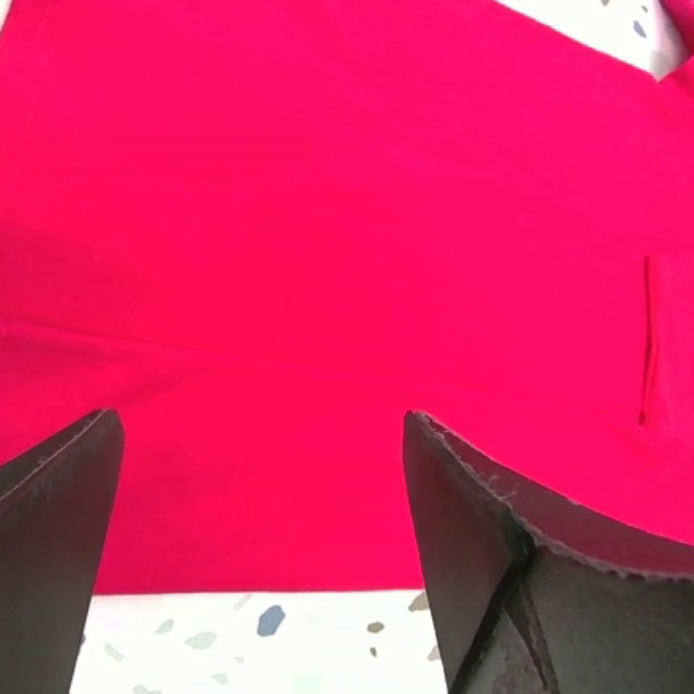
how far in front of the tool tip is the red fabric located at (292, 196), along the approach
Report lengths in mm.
175

